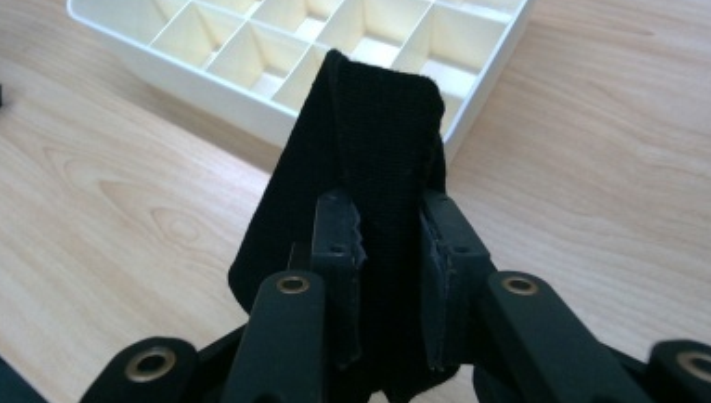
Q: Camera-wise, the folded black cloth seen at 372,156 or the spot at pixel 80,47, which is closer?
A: folded black cloth seen at 372,156
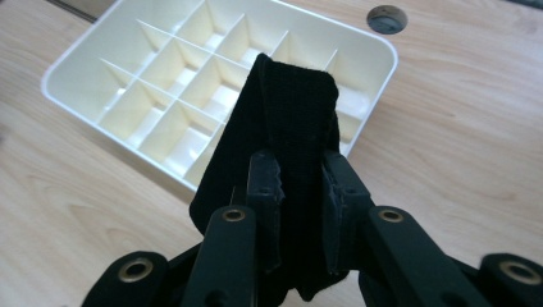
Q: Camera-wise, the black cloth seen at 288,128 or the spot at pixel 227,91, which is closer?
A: black cloth seen at 288,128
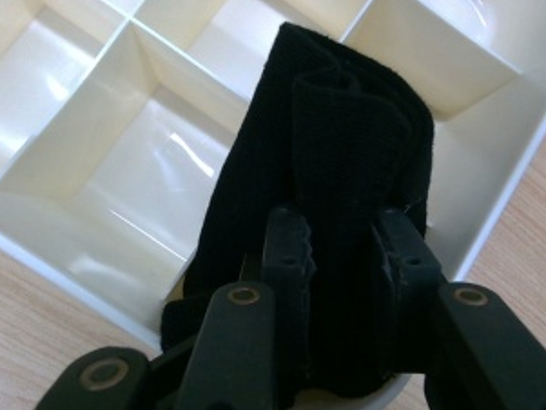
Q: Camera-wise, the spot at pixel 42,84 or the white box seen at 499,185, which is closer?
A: white box seen at 499,185
